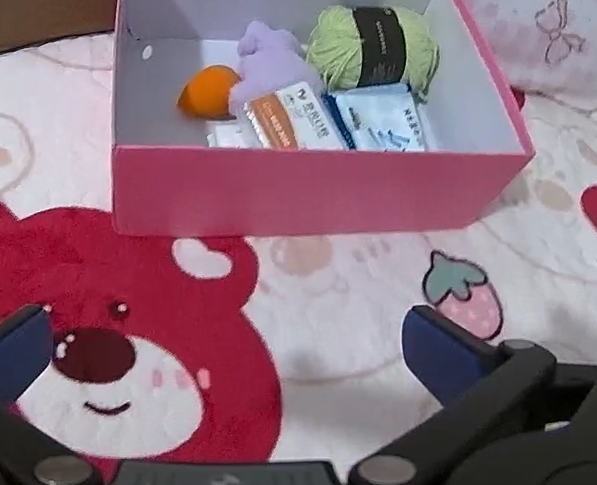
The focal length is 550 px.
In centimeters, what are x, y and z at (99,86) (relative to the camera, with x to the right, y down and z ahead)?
(-16.1, -12.7, 41.5)

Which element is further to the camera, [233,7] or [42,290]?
[233,7]

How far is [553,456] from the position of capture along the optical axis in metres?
0.065

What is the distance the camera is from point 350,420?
1.105 ft

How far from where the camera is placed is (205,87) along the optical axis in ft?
1.318

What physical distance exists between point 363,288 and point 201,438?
0.160 metres

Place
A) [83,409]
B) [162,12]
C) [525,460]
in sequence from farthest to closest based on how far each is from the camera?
1. [162,12]
2. [83,409]
3. [525,460]

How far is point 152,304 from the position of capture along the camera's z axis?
355mm

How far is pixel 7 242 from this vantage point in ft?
1.110

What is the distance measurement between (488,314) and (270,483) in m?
0.380

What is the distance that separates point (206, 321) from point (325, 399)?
9.4 centimetres

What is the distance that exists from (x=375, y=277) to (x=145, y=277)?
0.552ft

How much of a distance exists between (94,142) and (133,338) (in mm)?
156

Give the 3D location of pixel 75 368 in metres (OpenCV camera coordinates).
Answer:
(-0.135, 0.080, 0.315)

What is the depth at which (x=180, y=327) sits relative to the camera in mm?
353

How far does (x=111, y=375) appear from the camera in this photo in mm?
320

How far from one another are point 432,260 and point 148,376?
233 millimetres

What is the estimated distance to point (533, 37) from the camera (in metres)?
0.551

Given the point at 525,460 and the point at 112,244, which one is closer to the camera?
the point at 525,460

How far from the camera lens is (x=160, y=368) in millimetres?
334

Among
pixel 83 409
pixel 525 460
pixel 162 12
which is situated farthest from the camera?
pixel 162 12

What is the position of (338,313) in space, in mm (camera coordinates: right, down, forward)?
(28, 50, 388)

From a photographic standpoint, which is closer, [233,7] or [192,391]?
[192,391]
